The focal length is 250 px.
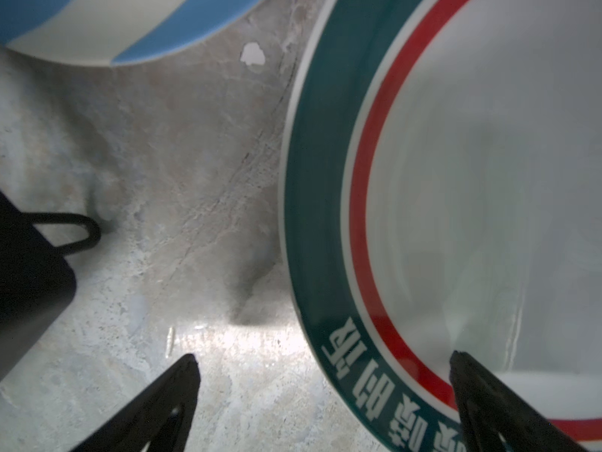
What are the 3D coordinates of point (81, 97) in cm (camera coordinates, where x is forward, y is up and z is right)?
(10.5, 4.6, -8.3)

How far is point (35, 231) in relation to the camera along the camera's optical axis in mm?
92

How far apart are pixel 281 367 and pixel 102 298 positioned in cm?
8.5

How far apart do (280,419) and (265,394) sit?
0.01 m

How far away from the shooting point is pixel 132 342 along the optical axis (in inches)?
4.88

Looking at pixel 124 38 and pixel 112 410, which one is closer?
pixel 124 38

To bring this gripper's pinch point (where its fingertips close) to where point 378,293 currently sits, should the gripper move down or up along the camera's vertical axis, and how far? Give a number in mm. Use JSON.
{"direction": "up", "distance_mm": 26}

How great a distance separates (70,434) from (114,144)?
0.460ft

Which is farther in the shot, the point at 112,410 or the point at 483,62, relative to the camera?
the point at 112,410

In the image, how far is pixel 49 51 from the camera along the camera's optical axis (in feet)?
0.31

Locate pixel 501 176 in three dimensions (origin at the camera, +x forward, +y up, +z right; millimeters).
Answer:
(82, 16, 70)

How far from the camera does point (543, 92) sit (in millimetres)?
76

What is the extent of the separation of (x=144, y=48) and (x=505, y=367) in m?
0.17

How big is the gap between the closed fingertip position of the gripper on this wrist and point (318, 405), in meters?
0.03

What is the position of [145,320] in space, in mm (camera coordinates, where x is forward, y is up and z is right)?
(120, -39, -69)

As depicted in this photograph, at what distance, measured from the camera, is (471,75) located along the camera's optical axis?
0.08m

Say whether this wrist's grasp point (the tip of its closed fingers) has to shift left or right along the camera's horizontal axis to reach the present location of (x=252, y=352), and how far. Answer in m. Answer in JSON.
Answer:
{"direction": "left", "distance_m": 0.028}

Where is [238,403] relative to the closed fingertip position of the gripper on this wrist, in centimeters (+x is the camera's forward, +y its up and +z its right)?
(2.7, -2.7, -3.6)

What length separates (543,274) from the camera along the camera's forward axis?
87 millimetres

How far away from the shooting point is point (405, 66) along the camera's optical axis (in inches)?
2.98

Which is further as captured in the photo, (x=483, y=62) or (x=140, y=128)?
(x=140, y=128)

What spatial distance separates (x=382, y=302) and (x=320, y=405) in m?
0.06

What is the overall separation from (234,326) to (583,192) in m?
0.14

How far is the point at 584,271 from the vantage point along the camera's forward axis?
84 mm

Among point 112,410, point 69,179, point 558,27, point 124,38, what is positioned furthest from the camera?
point 112,410

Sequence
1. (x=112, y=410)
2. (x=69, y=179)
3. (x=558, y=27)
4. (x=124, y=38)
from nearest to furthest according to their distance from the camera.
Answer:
1. (x=558, y=27)
2. (x=124, y=38)
3. (x=69, y=179)
4. (x=112, y=410)

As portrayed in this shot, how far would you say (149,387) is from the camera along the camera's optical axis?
7.8 cm
